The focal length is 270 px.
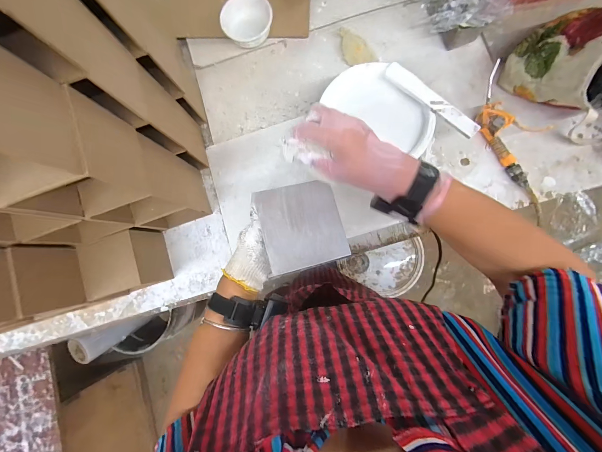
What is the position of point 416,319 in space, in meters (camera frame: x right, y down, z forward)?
(0.114, 0.093, 0.265)

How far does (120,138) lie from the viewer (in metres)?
0.374

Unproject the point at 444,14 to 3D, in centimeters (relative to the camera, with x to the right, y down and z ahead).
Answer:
(29.9, -44.1, 55.6)

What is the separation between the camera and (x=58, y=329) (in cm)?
61.1

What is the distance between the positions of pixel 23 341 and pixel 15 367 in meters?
0.331

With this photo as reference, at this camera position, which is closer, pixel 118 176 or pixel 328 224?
pixel 328 224

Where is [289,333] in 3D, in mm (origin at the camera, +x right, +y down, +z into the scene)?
(-12, 111, 274)

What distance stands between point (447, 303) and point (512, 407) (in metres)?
1.107

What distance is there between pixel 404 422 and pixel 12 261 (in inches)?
22.30

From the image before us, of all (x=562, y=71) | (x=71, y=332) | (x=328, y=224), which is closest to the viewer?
(x=328, y=224)

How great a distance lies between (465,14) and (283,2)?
1.347 feet

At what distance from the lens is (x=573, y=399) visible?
6.71 inches

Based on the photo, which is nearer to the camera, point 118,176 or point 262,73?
point 118,176

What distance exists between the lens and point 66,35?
279mm

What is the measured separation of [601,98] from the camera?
535mm

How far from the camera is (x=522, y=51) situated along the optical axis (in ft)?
1.754

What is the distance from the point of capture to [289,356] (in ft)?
0.802

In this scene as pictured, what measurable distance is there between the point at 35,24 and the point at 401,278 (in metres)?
0.989

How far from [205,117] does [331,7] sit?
0.398 meters

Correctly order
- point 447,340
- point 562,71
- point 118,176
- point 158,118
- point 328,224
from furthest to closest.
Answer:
point 562,71 > point 158,118 > point 118,176 > point 328,224 > point 447,340

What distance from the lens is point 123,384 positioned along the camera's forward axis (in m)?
1.183

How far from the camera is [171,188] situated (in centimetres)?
52.6
